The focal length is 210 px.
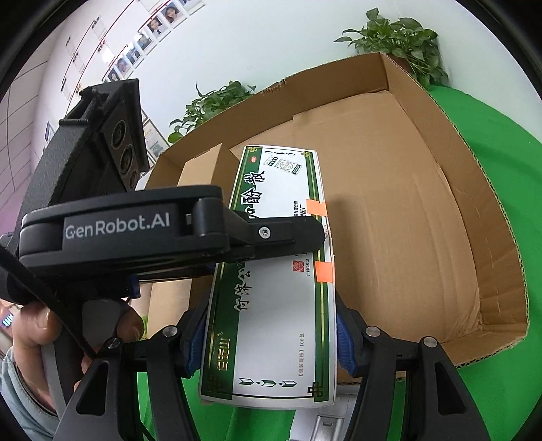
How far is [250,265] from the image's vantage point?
0.113m

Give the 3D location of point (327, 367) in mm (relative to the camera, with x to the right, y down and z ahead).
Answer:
(26, 62, 82)

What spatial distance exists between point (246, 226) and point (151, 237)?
0.139 feet

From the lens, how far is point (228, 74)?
2.815 ft

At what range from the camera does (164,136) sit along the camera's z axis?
4.004 feet

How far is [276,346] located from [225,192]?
0.207 m

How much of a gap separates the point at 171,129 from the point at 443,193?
1.495 m

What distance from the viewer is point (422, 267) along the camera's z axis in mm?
145

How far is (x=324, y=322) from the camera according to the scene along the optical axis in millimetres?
95

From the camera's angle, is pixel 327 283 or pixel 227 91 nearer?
pixel 327 283

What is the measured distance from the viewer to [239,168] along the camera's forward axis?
0.525ft

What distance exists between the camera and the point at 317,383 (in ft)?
0.257

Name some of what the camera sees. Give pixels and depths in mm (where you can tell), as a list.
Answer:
- green cloth (501, 142)
- cardboard box (440, 210): 149 mm
- small inner cardboard carton (207, 166): 256 mm

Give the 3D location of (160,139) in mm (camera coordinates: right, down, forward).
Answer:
(-806, -698, 1241)

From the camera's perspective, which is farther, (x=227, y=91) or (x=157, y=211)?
(x=227, y=91)

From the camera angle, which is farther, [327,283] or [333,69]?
[333,69]

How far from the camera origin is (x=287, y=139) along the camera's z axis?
0.291 meters

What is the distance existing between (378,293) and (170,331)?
0.159 m
